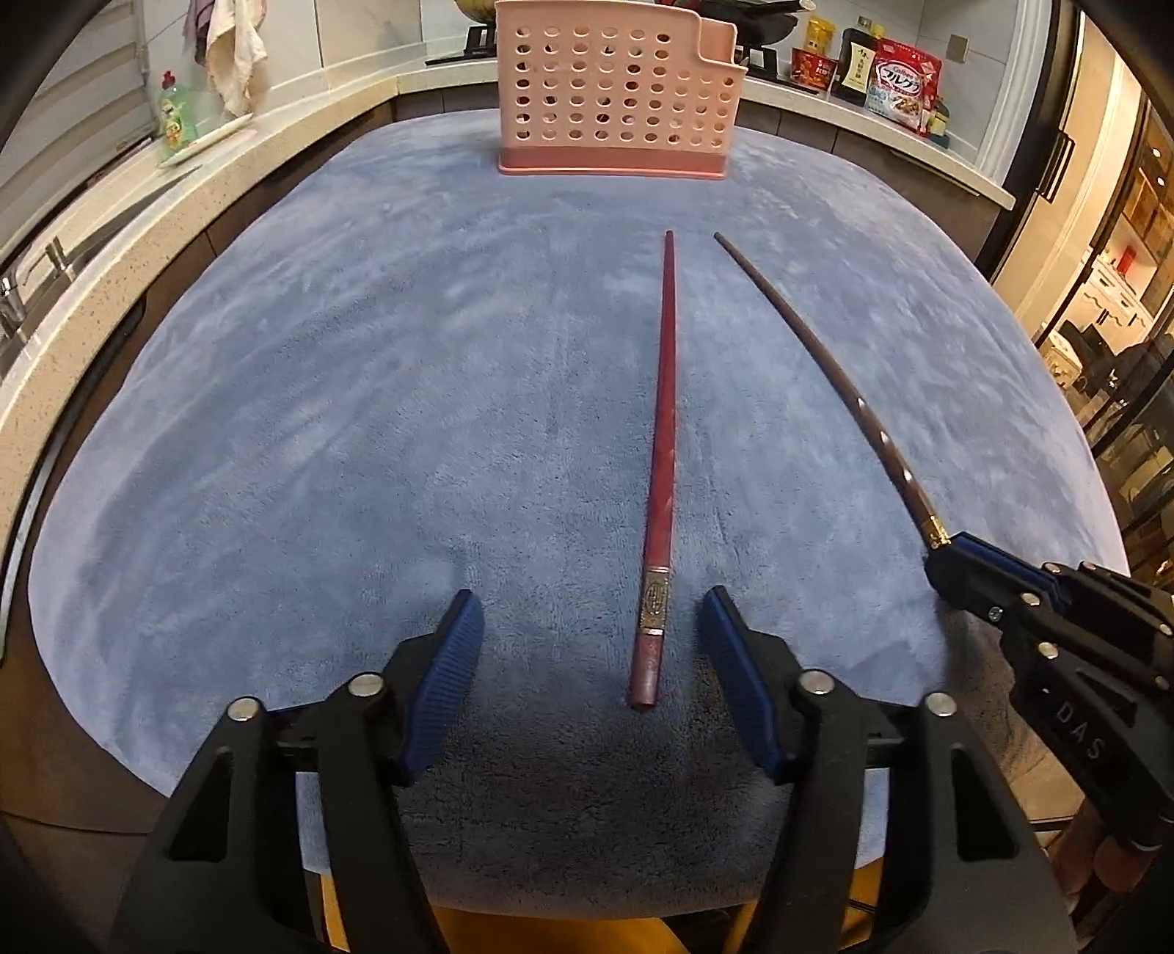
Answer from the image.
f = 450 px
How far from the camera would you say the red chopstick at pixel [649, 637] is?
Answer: 11.7 centimetres
